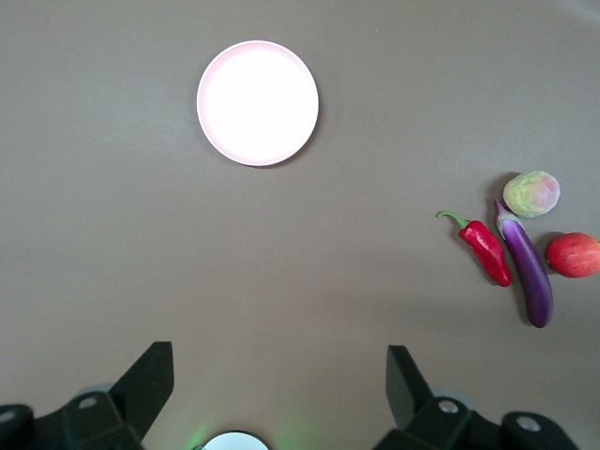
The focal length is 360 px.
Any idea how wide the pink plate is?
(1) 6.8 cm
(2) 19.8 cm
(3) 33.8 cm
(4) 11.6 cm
2
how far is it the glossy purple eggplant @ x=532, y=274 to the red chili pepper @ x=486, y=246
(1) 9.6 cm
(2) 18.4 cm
1
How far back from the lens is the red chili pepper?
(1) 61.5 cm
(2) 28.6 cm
1
